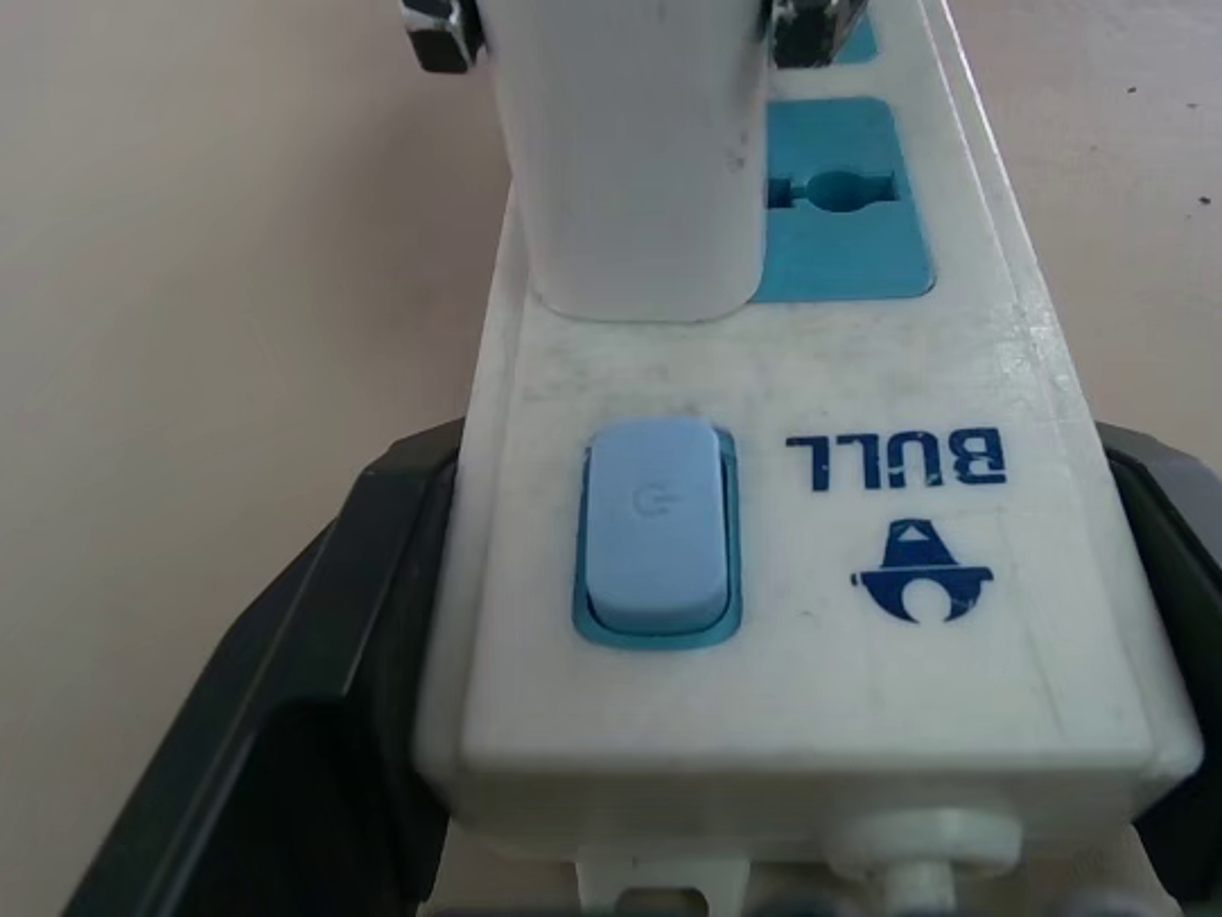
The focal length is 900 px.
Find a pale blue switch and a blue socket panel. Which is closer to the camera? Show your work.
Pale blue switch: at (660, 531), depth ≈ 7.0 cm
Blue socket panel: at (848, 231), depth ≈ 9.4 cm
Comparison: 7.0 < 9.4
Closer: pale blue switch
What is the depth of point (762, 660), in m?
0.067
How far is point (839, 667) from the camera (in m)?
0.066
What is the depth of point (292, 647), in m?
0.063
